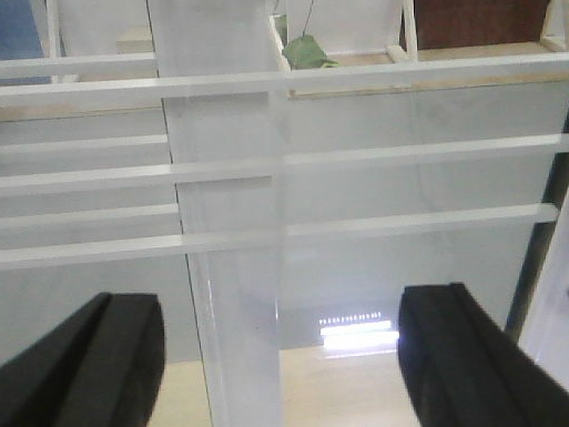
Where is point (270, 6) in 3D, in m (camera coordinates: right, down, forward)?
(-0.011, -0.158, 0.411)

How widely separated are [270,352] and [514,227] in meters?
0.250

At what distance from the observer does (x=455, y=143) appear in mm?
398

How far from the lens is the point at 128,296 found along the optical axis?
11.4 cm

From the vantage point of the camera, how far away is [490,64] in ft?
1.368

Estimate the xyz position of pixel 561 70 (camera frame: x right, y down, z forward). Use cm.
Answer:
(21.1, -10.9, 41.7)

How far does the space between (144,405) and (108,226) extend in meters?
0.351

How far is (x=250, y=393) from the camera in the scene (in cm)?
54.8

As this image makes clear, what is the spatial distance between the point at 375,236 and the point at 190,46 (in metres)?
0.207

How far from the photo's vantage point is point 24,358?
3.74 inches

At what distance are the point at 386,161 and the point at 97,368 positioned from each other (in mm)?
339

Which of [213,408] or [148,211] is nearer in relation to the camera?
[148,211]

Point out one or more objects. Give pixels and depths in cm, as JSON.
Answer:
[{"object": "thin horizontal white bars", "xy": [271, 170], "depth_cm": 42.8}]

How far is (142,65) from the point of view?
38.9 cm

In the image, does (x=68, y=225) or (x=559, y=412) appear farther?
(x=68, y=225)

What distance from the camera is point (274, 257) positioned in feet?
1.555

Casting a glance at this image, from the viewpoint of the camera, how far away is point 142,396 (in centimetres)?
10.2

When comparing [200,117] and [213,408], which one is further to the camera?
[213,408]
